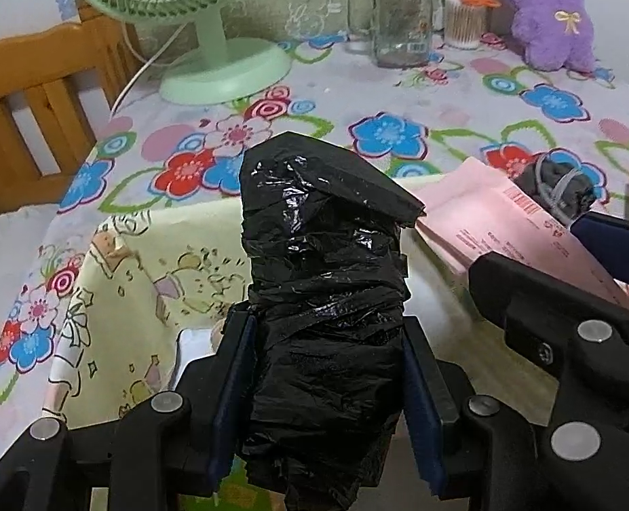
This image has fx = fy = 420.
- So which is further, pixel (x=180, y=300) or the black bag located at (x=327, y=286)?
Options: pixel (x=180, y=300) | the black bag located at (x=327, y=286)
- pixel (x=180, y=300)
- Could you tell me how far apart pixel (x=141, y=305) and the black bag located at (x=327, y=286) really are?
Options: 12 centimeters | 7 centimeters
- 12 centimeters
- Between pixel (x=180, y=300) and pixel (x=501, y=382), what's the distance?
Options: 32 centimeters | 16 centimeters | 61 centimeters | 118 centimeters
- 16 centimeters
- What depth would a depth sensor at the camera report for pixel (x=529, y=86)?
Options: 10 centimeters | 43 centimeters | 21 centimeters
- 43 centimeters
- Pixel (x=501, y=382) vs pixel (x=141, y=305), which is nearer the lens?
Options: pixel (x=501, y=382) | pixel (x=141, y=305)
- pixel (x=501, y=382)
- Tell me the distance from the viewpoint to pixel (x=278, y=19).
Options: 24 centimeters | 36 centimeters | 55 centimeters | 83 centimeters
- 55 centimeters
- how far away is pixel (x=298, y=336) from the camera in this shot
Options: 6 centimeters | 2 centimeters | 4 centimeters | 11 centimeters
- 11 centimeters
